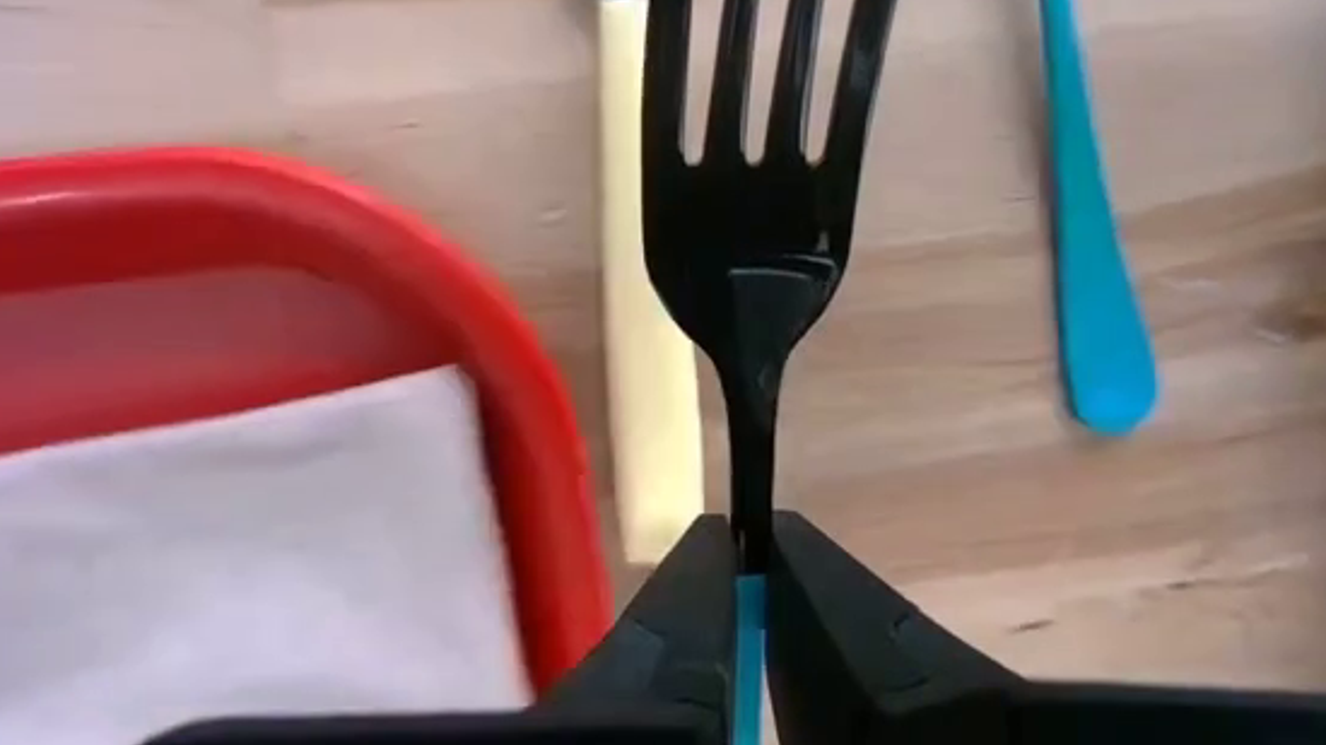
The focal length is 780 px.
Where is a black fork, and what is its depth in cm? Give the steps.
Location: (746, 223)
Edges: (644, 240), (839, 276)
Apparent size = sqrt((839 - 644)^2 + (276 - 240)^2) = 198 px
Real size: about 2.4 cm
Depth = focal length * real size / apparent size = 780 * 2.4 / 198 = 9.5 cm
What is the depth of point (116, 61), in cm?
14.4
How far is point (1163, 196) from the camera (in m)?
0.17
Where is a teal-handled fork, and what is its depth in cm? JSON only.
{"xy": [1105, 338], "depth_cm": 17.7}
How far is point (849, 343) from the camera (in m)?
0.17
